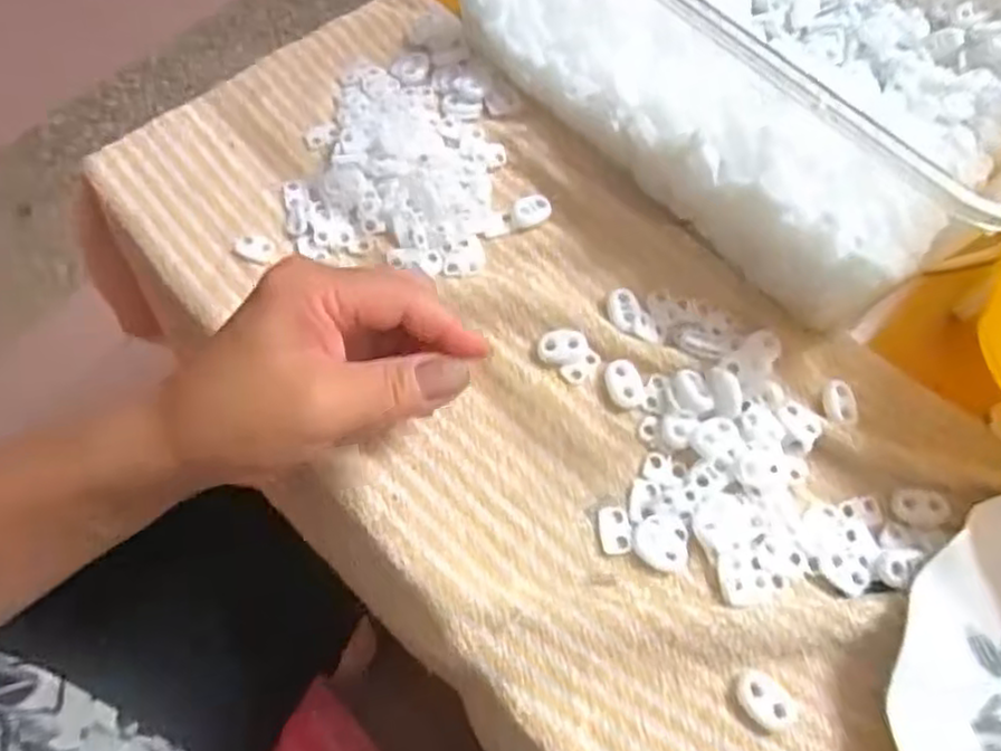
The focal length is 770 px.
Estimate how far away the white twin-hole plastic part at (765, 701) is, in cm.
28.6
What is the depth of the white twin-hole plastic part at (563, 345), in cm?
35.1
